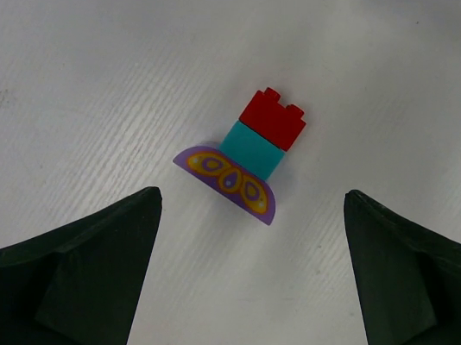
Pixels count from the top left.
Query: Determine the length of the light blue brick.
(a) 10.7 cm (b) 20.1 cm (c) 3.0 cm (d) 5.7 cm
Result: c
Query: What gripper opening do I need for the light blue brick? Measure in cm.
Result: 1.9 cm
